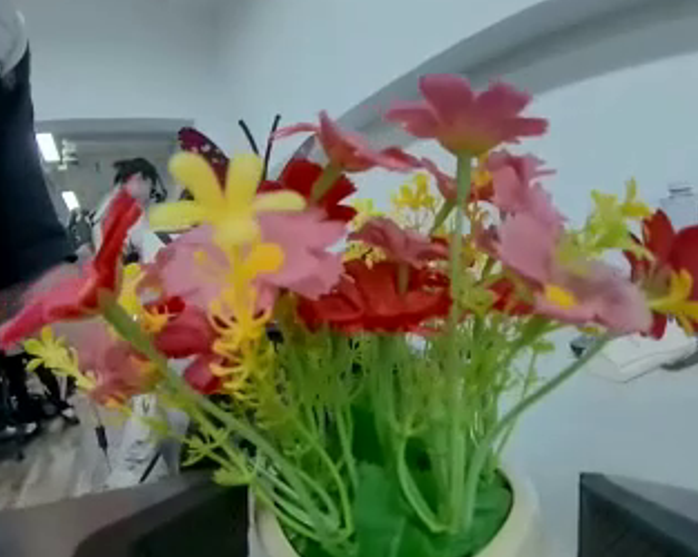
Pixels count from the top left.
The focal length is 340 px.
Prompt: In three-dimensional space, how far apart are the spot at pixel (257, 130) and the spot at pixel (117, 495)?
(A) 200.1 cm (B) 51.9 cm (C) 101.9 cm (D) 392.7 cm
Response: (A) 200.1 cm

Prompt: what is distance between the spot at pixel (594, 172) and the spot at pixel (311, 43)
(A) 56.5 cm (B) 123.0 cm
Response: (B) 123.0 cm

Prompt: Depth reading at the spot at pixel (257, 130)?
(A) 180.8 cm (B) 37.5 cm (C) 82.4 cm
Response: (A) 180.8 cm

Prompt: Which is further off, the spot at pixel (311, 43) or the spot at pixel (696, 110)?
(A) the spot at pixel (311, 43) (B) the spot at pixel (696, 110)
Response: (A) the spot at pixel (311, 43)

Prompt: how far away is the spot at pixel (204, 45) from the camera in this shot
(A) 223.5 cm (B) 966.1 cm (C) 464.7 cm (D) 2008.6 cm
Response: (A) 223.5 cm

Prompt: I want to know how far the spot at pixel (502, 27) is from the spot at pixel (204, 45).
(A) 241.1 cm (B) 411.7 cm
Response: (A) 241.1 cm

Prompt: The spot at pixel (117, 495) is how far from the camera?
(A) 2.1 cm (B) 3.5 cm (C) 5.9 cm
Response: (C) 5.9 cm

